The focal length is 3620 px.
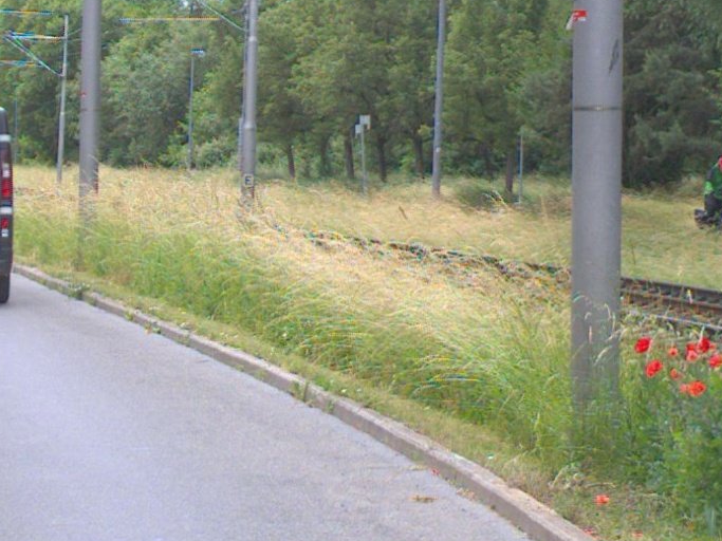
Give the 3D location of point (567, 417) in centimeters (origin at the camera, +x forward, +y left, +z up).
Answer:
(1730, -98, -70)

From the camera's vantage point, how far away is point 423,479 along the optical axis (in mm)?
16804

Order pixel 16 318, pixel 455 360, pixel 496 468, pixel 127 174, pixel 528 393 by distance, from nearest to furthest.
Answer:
pixel 496 468 → pixel 528 393 → pixel 455 360 → pixel 16 318 → pixel 127 174

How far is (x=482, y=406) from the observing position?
2032 centimetres

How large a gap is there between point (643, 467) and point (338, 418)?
4.24 metres

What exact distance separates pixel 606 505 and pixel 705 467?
669 mm

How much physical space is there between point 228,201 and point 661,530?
17721 millimetres

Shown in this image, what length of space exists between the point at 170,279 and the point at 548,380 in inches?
709

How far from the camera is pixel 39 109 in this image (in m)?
34.3

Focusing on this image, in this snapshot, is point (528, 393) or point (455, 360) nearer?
point (528, 393)

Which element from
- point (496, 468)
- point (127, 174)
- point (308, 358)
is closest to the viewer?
point (496, 468)

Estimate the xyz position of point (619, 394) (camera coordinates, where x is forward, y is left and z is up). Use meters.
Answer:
(16.64, -1.18, -0.57)

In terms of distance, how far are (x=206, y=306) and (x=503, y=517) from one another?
15647mm

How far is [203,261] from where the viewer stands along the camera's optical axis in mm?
34446

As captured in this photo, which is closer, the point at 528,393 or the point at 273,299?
the point at 528,393

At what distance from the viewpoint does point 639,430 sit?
16.5 m

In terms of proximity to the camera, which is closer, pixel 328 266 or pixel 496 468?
pixel 496 468

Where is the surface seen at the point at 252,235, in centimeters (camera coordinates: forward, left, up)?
(3086, 93, 30)

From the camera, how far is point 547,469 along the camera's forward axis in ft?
53.0

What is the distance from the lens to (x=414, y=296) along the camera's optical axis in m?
20.6

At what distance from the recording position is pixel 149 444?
1883 cm

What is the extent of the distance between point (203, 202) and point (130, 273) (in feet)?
16.3

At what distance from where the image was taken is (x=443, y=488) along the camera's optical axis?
16501mm
